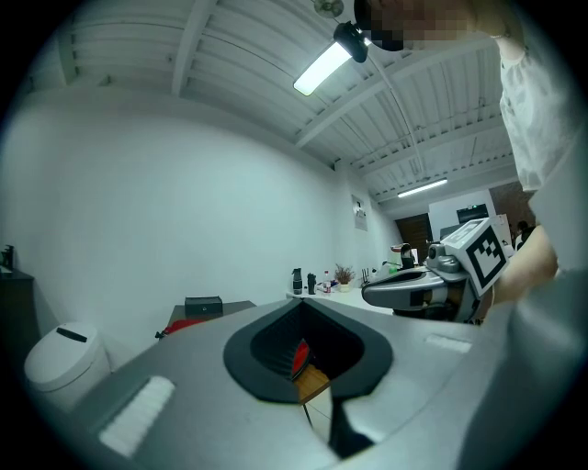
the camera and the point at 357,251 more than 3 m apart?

no

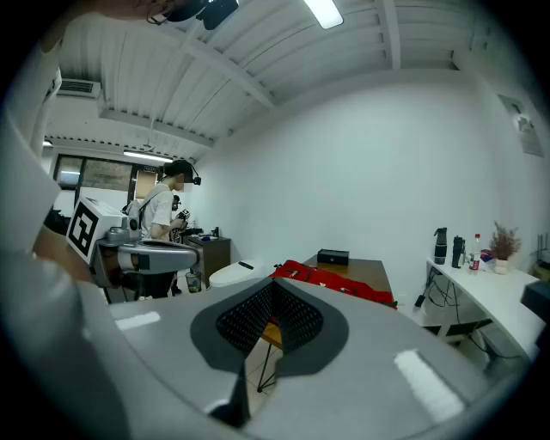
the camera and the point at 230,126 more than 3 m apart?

no

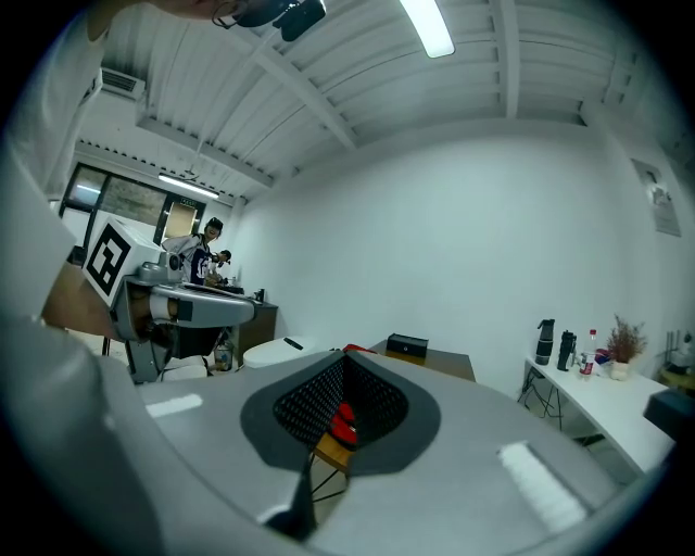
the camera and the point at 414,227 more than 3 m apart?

no

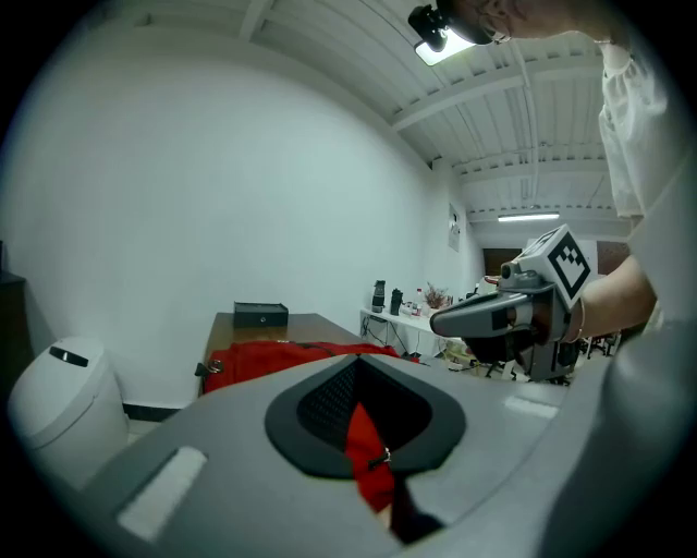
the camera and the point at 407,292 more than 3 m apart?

no

